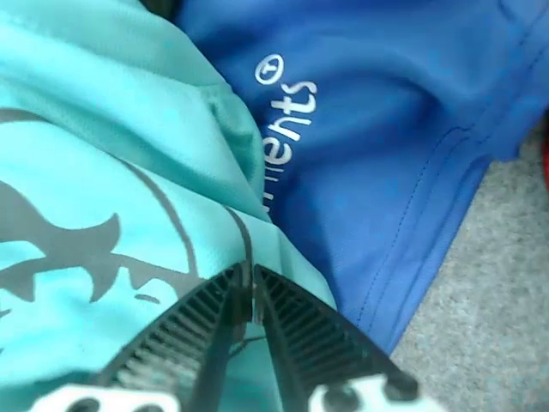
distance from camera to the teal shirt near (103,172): 10.5 centimetres.
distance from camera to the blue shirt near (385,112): 14.5 centimetres.
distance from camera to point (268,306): 10.6 centimetres.
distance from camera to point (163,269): 11.6 centimetres.
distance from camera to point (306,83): 14.7 centimetres.
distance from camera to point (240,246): 12.0 centimetres.
